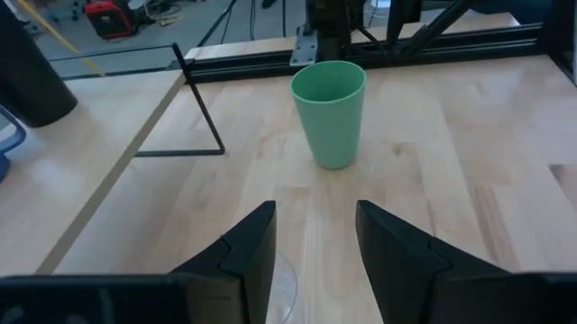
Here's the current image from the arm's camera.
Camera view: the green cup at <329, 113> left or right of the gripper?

right

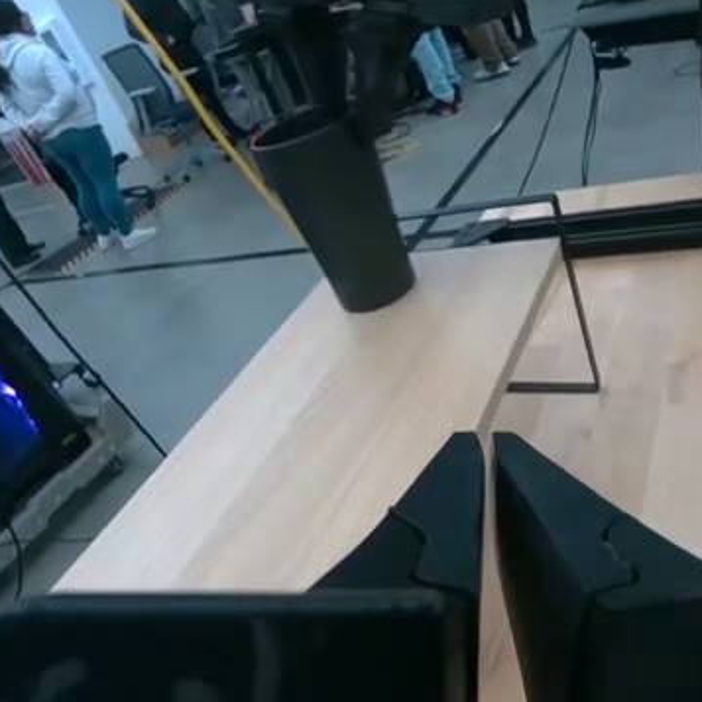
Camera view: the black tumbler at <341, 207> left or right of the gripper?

left

